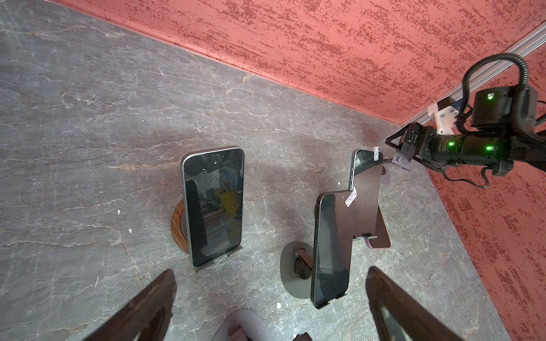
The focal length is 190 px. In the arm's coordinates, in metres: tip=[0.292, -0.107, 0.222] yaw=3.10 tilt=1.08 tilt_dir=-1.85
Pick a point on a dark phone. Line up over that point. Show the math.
Dark phone: at (213, 168)
Where the gripper would land: (204, 293)
Error right in the image: about -0.026 m, after correcting for the viewing angle (in raw pixels, the point is right of the landing spot)
Error up in the image: about 0.105 m
Image right, in the arm's axes = (cos(yaw), sin(yaw)) = (cos(3.10), sin(3.10)) = (-0.999, 0.042)
Image up, in the arm's axes = (-sin(yaw), cos(yaw)) = (-0.042, -0.999)
Move = error right * image right + error up * image up = -0.026 * (-0.999, 0.042) + 0.105 * (-0.042, -0.999) = (0.022, -0.106) m
Goal = tip + move = (0.292, -0.107) + (0.022, -0.106) = (0.314, -0.213) m
Distance to move = sqrt(0.022^2 + (-0.106)^2) = 0.108 m
Lined up to begin with (within 0.02 m)? 0.108 >= 0.02, so no
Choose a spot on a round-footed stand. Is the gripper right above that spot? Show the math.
Round-footed stand: at (294, 269)
Where the gripper would land: (204, 293)
Error right in the image: about 0.143 m
Error up in the image: about 0.033 m
Image right, in the arm's axes = (cos(yaw), sin(yaw)) = (cos(3.10), sin(3.10)) = (-0.999, 0.042)
Image up, in the arm's axes = (-sin(yaw), cos(yaw)) = (-0.042, -0.999)
Move = error right * image right + error up * image up = 0.143 * (-0.999, 0.042) + 0.033 * (-0.042, -0.999) = (-0.144, -0.027) m
Goal = tip + move = (0.292, -0.107) + (-0.144, -0.027) = (0.148, -0.134) m
Distance to move = sqrt((-0.144)^2 + (-0.027)^2) = 0.147 m
Lined up (within 0.02 m)? 0.147 >= 0.02, so no
